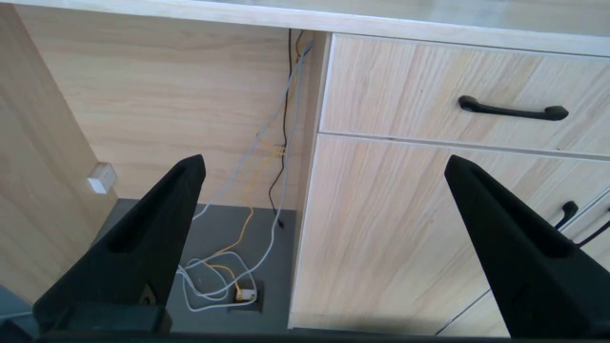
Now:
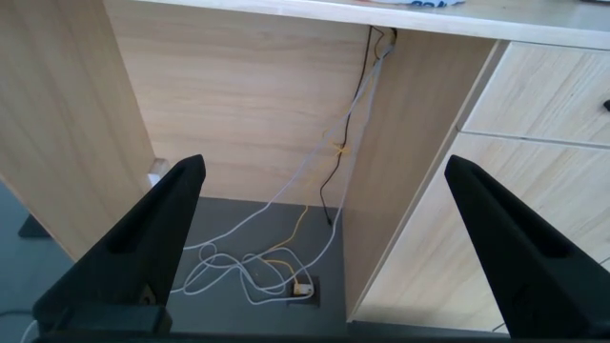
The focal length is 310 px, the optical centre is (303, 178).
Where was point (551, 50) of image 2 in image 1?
[380, 42]
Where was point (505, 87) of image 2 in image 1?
[348, 83]
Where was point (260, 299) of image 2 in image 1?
[200, 306]
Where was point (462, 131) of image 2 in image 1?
[321, 132]
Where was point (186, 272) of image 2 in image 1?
hidden
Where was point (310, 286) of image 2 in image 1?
[253, 291]
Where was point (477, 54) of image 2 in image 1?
[316, 49]
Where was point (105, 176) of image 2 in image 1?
[30, 181]
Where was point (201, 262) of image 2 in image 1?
hidden
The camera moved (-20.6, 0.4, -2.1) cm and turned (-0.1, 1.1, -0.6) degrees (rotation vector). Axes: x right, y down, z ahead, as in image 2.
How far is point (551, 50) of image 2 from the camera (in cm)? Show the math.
In image 1: (380, 42)
Lens distortion: too large to triangulate
Depth ≈ 34.2 cm
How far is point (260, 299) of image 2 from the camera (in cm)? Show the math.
In image 1: (200, 306)
Lens distortion: small
Without the rotation = (200, 306) rotated by (0.1, -1.1, 0.6) degrees = (192, 305)
Shift in x = 192 - 260 = -68 px
Pixels from centre = 192 - 303 = -111 px
Depth = (focal length · move right - pixels from centre · move ahead) / shift = (310 · (-20.6) - (-111) · (-2.1)) / (-68) = (-6386 - 233.1) / (-68) = -6619.1 / (-68) = 97.3 cm
